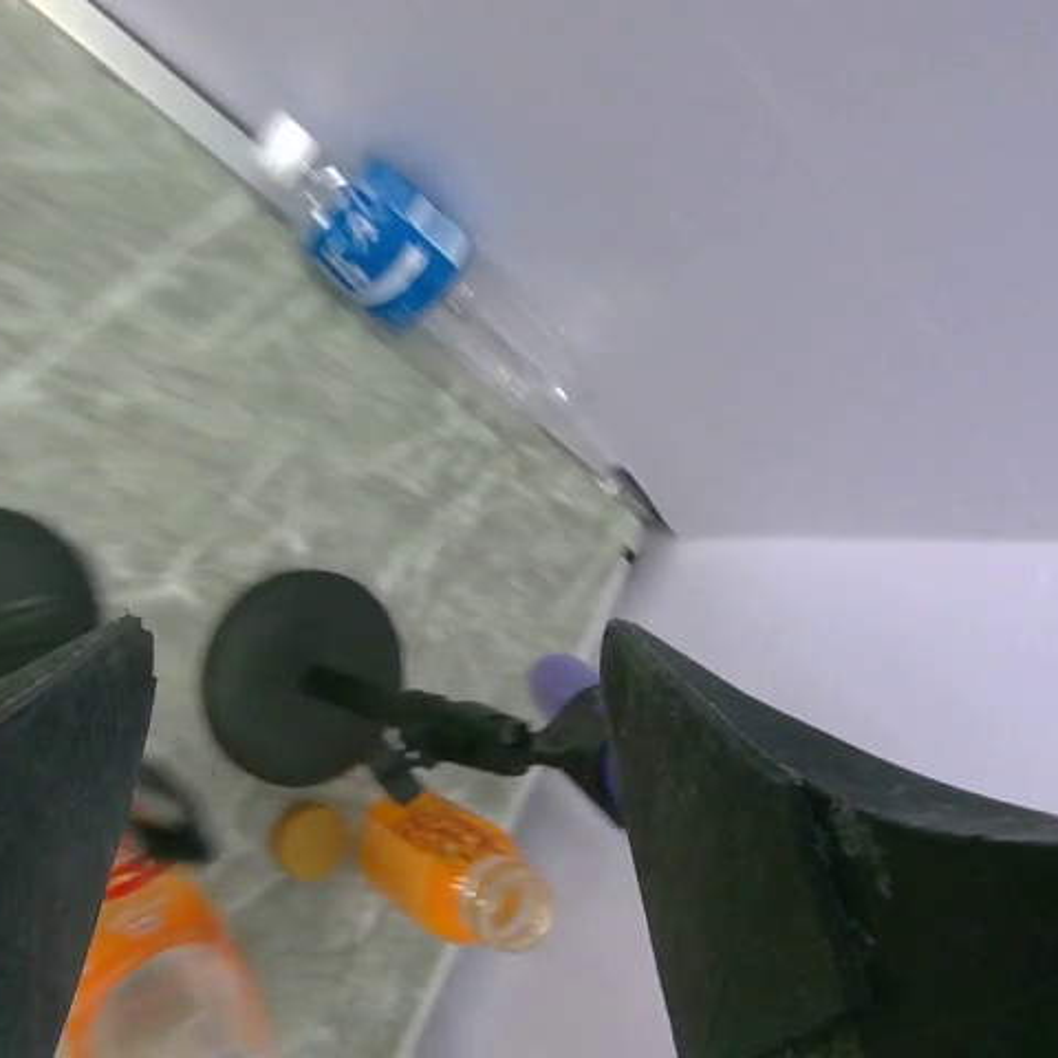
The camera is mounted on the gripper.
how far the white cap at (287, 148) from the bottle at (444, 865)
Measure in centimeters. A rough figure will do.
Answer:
Close to 36 cm.
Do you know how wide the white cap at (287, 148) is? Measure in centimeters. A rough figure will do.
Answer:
Around 3 cm, I'd say.
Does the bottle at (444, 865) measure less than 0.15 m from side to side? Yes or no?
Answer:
Yes.
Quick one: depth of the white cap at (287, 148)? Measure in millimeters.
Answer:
Around 426 mm.
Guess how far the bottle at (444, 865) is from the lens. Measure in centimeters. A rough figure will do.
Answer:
The bottle at (444, 865) sits about 42 cm away.
